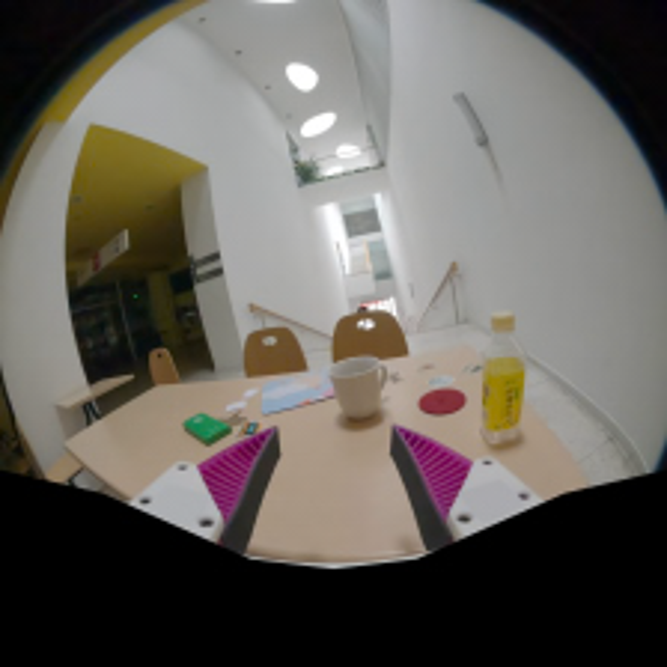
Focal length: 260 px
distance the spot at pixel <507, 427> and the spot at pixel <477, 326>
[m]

3.567 m.

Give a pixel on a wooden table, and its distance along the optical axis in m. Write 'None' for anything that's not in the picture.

<329, 477>, 0.308 m

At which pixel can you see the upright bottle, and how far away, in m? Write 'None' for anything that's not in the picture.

<504, 388>, 0.261 m

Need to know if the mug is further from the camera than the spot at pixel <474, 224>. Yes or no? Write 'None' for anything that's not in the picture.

No.

